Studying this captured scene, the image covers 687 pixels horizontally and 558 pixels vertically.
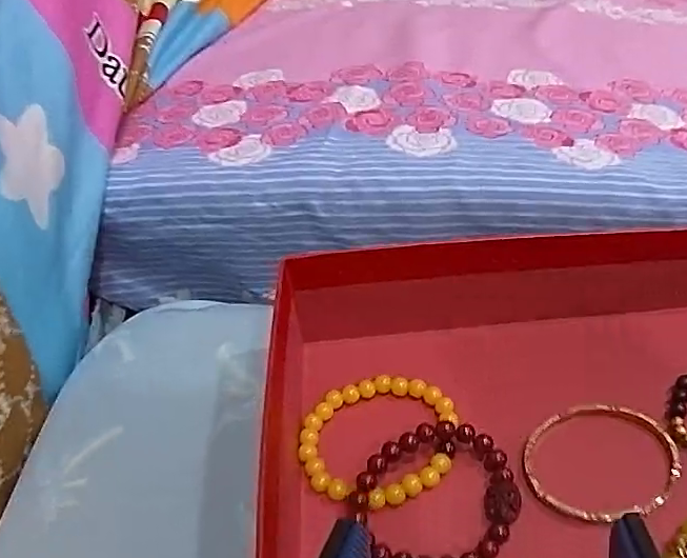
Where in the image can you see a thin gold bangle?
(601, 464)

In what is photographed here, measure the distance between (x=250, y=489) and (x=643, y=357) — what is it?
0.585 feet

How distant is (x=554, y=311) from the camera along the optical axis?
0.936 ft

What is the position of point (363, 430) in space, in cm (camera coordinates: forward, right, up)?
(25.4, 0.7, -6.0)

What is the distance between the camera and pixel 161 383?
29.1cm

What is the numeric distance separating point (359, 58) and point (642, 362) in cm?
31.5

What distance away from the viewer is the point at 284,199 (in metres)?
0.346

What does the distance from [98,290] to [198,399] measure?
169 millimetres

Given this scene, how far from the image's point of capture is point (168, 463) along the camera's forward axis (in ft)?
0.836

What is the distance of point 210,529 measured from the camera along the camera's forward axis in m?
0.228

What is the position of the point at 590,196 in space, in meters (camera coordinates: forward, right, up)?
(0.315, 0.125, 0.045)

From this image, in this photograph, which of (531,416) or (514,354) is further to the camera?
(514,354)

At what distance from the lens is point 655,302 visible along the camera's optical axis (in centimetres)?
28.3

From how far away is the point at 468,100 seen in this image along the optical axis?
1.308ft

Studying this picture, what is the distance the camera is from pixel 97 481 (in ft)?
0.827

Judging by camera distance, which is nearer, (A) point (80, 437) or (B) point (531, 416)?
(B) point (531, 416)

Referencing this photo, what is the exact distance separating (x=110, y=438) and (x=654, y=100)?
1.281 feet

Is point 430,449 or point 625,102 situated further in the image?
point 625,102
